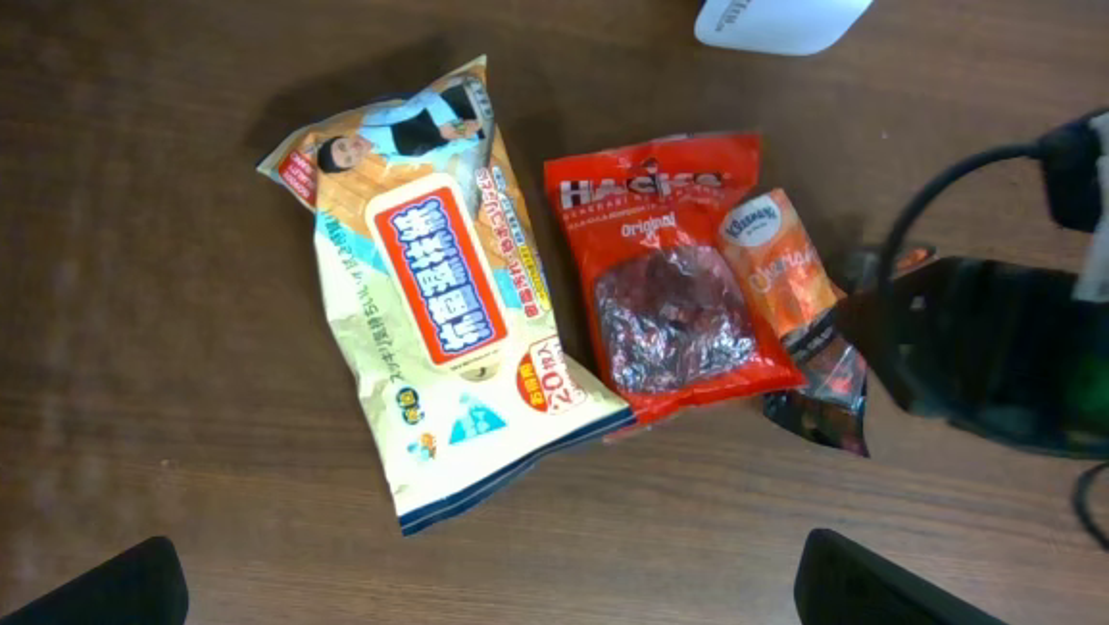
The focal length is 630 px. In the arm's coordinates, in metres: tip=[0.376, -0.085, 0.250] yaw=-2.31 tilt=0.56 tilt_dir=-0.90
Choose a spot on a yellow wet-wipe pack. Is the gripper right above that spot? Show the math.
Yellow wet-wipe pack: pixel (479, 397)
Spot straight below the gripper: (448, 452)
Gap right in the image: about 0.016 m
Gap up in the image: about 0.030 m
Image right, in the arm's axes = (cos(yaw), sin(yaw)) = (cos(-2.31), sin(-2.31)) = (-0.674, -0.739)
Image up, in the arm's axes = (-sin(yaw), cos(yaw)) = (0.739, -0.674)
Move = gap right * image right + gap up * image up = 0.016 * (-0.674, -0.739) + 0.030 * (0.739, -0.674) = (0.011, -0.032) m
New position = tip + move = (0.376, -0.085) + (0.011, -0.032) = (0.387, -0.117) m
Length of the move = sqrt(0.011^2 + (-0.032)^2) = 0.034 m
Lined up (within 0.02 m)? 0.034 >= 0.02, so no
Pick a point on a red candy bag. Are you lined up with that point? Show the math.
Red candy bag: pixel (644, 199)
Spot straight below the gripper: (448, 452)
Gap right in the image: about 0.103 m
Gap up in the image: about 0.135 m
Image right, in the arm's axes = (cos(yaw), sin(yaw)) = (cos(-2.31), sin(-2.31)) = (-0.674, -0.739)
Image up, in the arm's axes = (-sin(yaw), cos(yaw)) = (0.739, -0.674)
Move = gap right * image right + gap up * image up = 0.103 * (-0.674, -0.739) + 0.135 * (0.739, -0.674) = (0.030, -0.167) m
New position = tip + move = (0.376, -0.085) + (0.030, -0.167) = (0.406, -0.252) m
Length of the move = sqrt(0.030^2 + (-0.167)^2) = 0.170 m
Lined up (within 0.02 m)? 0.170 >= 0.02, so no
